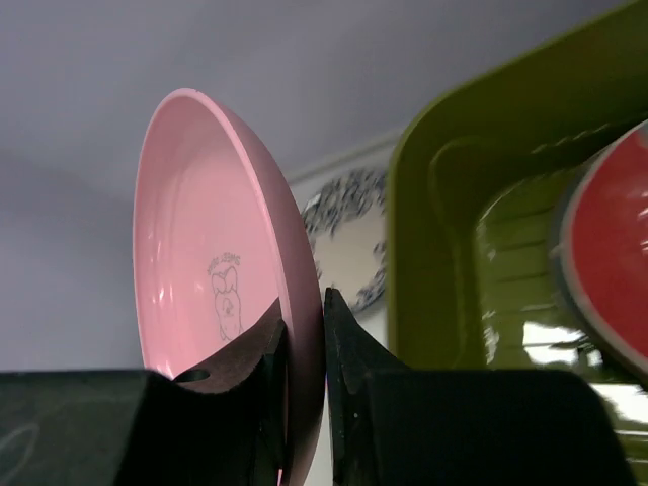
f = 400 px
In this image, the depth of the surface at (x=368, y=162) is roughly 0.621 m.
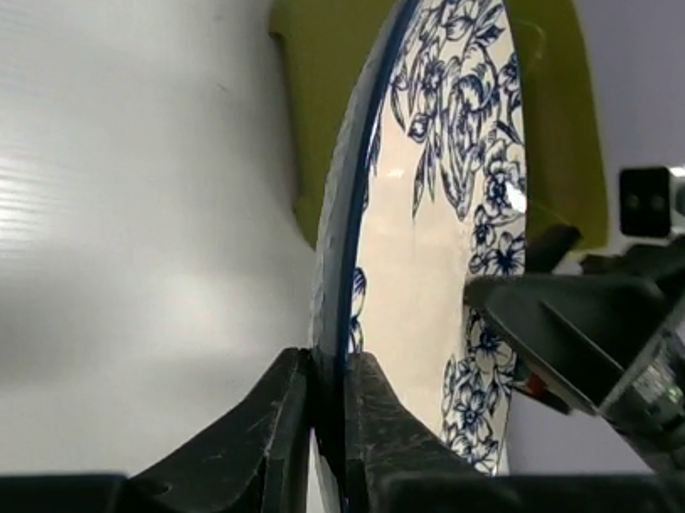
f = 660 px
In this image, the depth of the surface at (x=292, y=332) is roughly 0.478 m.
